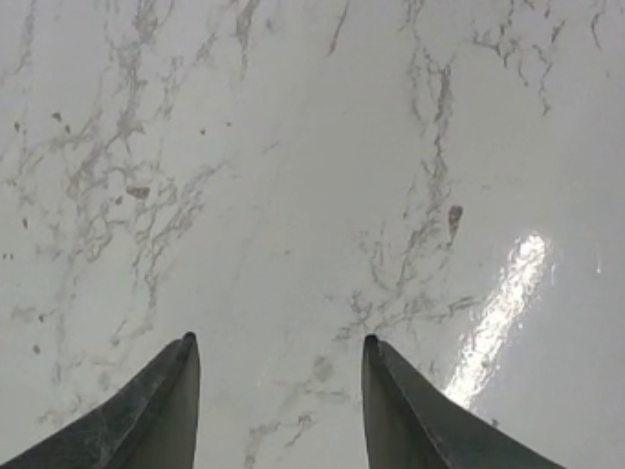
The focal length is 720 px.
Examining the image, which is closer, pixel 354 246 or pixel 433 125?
pixel 433 125

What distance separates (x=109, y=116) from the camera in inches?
20.31

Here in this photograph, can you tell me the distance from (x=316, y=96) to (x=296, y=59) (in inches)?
1.11

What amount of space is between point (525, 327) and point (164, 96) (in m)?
0.286

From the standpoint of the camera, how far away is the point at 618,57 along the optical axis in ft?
0.973

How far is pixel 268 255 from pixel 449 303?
0.117 meters

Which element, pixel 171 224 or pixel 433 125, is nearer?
pixel 433 125

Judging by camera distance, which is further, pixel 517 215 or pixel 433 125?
pixel 433 125

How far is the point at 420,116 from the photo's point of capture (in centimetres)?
35.3

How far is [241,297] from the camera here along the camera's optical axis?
16.47 inches

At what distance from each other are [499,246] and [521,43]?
3.57 inches

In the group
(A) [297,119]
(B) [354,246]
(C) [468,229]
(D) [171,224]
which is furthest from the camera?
(D) [171,224]

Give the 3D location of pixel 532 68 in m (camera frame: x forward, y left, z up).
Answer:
(0.319, -0.096, 0.072)

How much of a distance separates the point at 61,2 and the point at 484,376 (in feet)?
1.470

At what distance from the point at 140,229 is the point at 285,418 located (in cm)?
17.2

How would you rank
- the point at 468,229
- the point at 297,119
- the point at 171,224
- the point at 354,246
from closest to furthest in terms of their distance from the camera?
the point at 468,229 → the point at 354,246 → the point at 297,119 → the point at 171,224

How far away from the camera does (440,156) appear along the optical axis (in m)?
0.344

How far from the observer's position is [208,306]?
43.5 cm

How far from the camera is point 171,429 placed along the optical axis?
11.3 centimetres

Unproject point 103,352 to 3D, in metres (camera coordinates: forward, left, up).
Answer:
(0.497, 0.147, -0.083)

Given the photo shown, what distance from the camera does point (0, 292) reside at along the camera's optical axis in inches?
23.41

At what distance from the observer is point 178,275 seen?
454 millimetres

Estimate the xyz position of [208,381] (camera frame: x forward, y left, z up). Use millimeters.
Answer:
(429, 63, -89)
